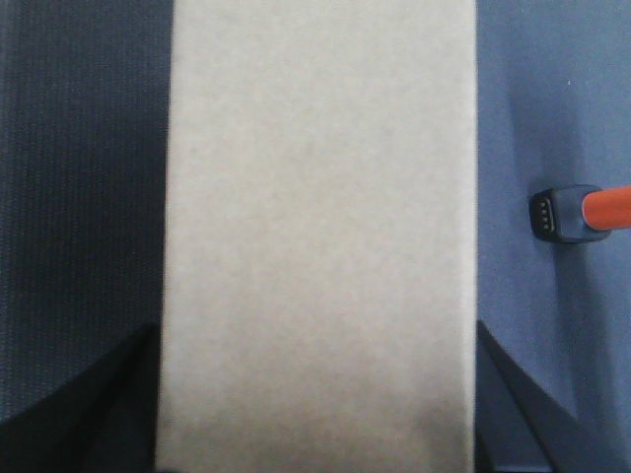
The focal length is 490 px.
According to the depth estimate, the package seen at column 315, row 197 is 7.7 cm from the camera.
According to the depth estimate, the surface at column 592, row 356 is 34.3 cm from the camera.
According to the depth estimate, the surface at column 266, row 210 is 7.7 cm from the camera.
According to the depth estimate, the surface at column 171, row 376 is 7.4 cm from the camera.
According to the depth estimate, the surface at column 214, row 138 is 7.8 cm from the camera.
